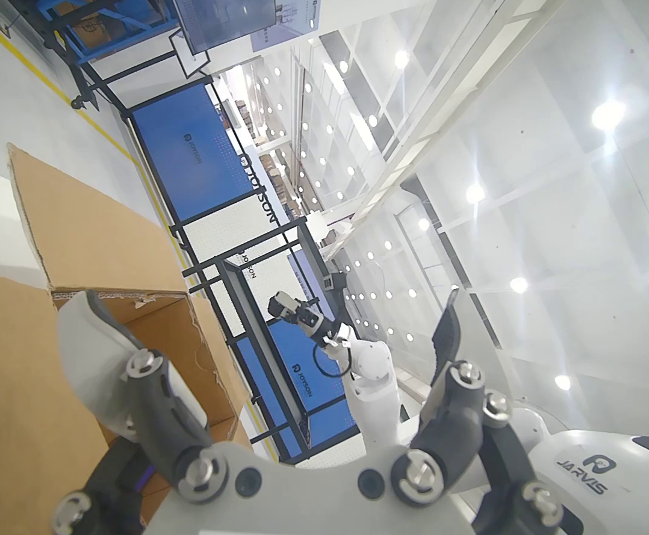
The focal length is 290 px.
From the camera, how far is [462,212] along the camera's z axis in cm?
525.7

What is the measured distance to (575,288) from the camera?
4184mm

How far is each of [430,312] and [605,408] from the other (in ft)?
10.448

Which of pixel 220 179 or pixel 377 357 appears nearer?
pixel 377 357

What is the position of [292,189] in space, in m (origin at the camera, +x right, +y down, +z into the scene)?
(-0.672, -1.644, 6.157)

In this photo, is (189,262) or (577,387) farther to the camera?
(577,387)

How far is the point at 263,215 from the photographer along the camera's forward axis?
3.300 m

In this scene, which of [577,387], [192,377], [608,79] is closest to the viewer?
[192,377]

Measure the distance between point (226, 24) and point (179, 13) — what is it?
0.393m

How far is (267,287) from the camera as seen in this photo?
3.254 m

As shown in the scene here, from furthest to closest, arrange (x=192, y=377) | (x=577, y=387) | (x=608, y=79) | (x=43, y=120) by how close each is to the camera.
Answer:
1. (x=577, y=387)
2. (x=608, y=79)
3. (x=43, y=120)
4. (x=192, y=377)

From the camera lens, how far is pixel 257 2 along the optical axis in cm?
222.0

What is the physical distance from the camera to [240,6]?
2.183m

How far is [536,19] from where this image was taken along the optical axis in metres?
3.393

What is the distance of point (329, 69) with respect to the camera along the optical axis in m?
5.071

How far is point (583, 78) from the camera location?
329.9cm

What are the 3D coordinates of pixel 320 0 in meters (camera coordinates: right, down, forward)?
(-0.037, -2.799, 2.989)

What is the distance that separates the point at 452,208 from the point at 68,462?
5954 mm

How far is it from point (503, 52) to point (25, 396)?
5411mm

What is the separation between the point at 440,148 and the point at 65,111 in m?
5.196

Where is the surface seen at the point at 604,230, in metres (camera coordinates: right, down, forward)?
(3.629, -0.490, 3.691)

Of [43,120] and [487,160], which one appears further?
[487,160]

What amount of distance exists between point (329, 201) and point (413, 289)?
2.738 meters
